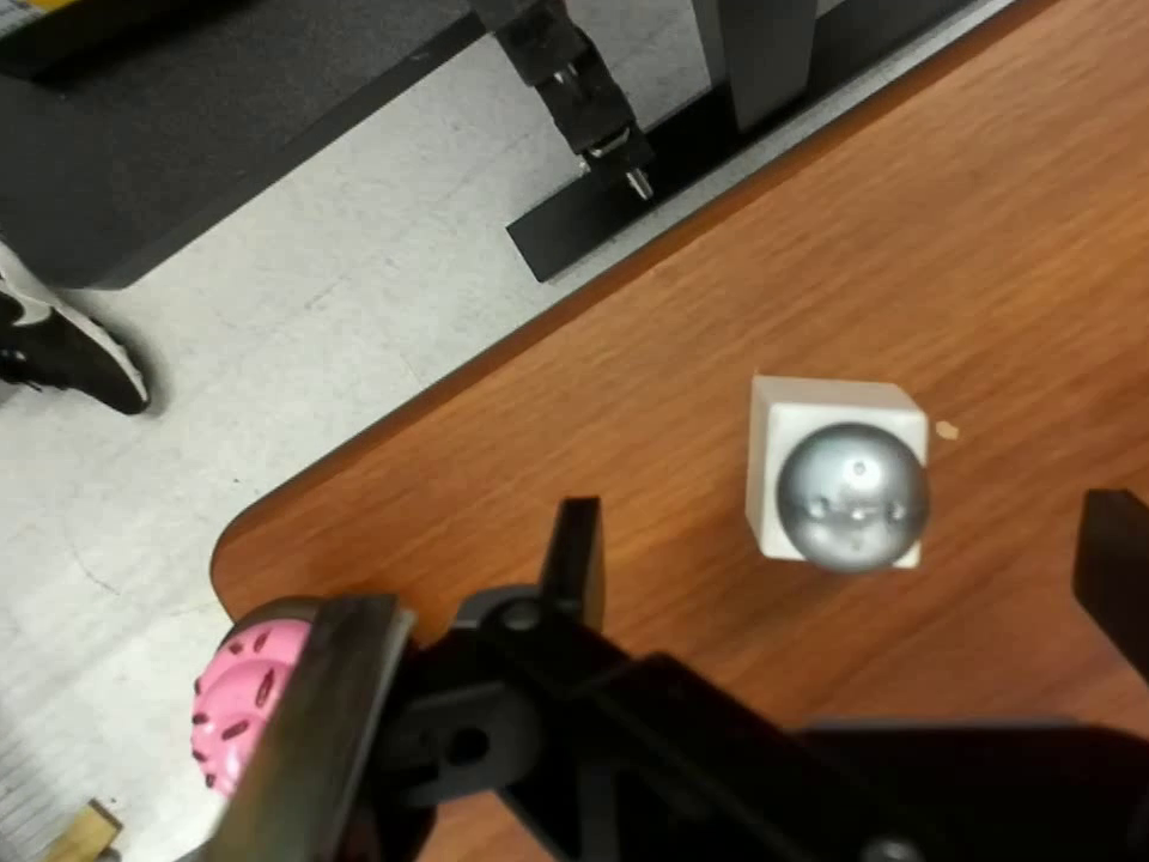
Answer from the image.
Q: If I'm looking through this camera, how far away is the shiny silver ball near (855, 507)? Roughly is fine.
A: 0.14 meters
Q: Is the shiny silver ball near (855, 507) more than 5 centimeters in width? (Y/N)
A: N
